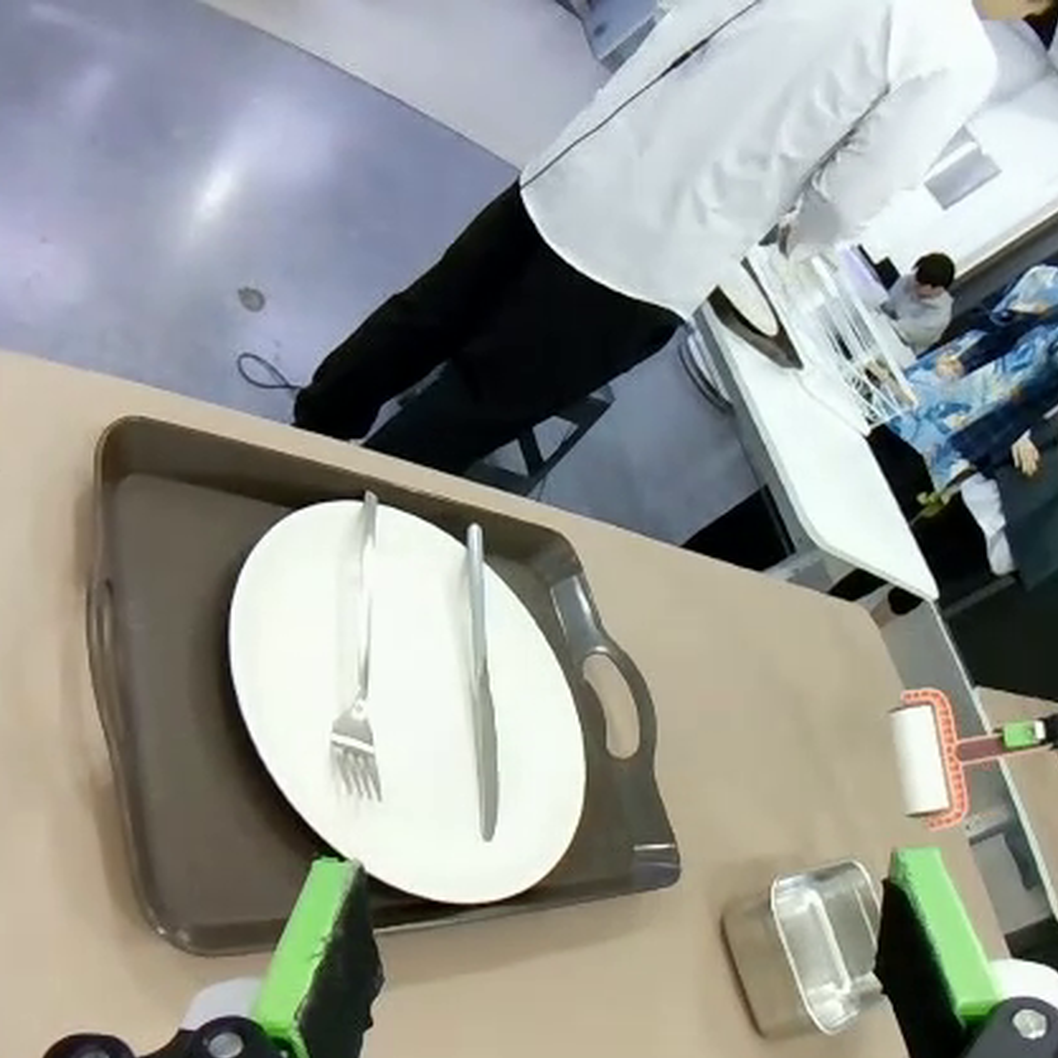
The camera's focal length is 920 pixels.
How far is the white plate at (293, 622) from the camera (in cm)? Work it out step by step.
Real size ~ 25.1 cm
Edges: (285, 522), (528, 887)
Size in the image = sqrt((528 - 285)**2 + (887 - 522)**2) = 438 px
Distance from the camera = focal length * real size / size in the image = 920 * 25.1 / 438 = 52.7 cm
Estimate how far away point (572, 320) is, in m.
1.10
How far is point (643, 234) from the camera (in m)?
1.02
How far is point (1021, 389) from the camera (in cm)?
190.1
